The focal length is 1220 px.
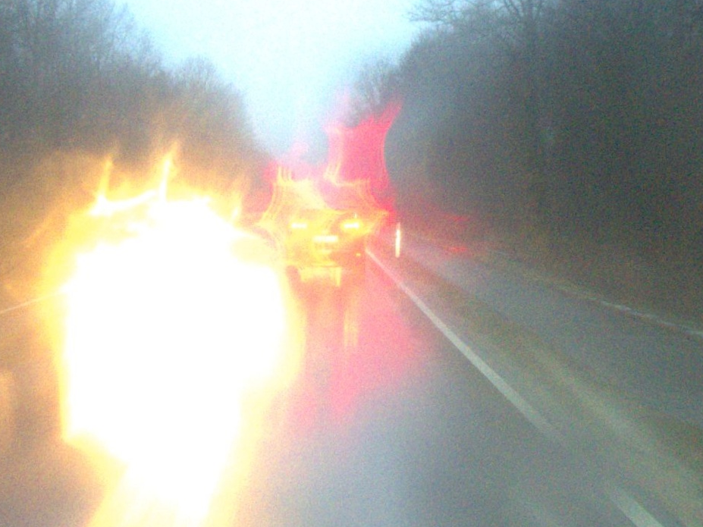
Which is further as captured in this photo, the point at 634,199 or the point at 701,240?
the point at 634,199

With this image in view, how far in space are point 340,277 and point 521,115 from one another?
2500 cm

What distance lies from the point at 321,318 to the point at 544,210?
24.4 m

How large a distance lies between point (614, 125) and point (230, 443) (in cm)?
3264

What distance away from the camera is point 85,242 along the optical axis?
173 ft

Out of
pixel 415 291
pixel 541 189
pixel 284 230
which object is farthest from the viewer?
pixel 541 189

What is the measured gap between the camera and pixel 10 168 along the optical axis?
40.0 meters

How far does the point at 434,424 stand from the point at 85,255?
45.4 metres

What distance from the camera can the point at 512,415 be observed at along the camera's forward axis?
30.9ft

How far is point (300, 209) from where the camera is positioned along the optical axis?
83.6 ft

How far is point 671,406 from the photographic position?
10.2 m

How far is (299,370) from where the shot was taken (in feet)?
83.5

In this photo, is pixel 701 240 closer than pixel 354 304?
No

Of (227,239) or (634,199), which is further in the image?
(634,199)

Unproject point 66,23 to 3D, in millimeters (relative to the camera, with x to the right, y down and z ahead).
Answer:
(-10418, -8356, 44517)

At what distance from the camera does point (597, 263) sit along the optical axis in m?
42.6

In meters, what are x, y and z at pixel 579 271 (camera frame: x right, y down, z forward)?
(7.90, 0.26, 42.40)

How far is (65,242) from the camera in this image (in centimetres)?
5197

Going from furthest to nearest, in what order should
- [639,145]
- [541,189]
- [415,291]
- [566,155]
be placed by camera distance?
[541,189], [566,155], [639,145], [415,291]

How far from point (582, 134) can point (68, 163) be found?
936 inches

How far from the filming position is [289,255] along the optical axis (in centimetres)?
2541

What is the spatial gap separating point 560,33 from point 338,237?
14274 mm

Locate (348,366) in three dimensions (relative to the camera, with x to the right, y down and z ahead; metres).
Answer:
(-0.07, 2.02, 25.36)
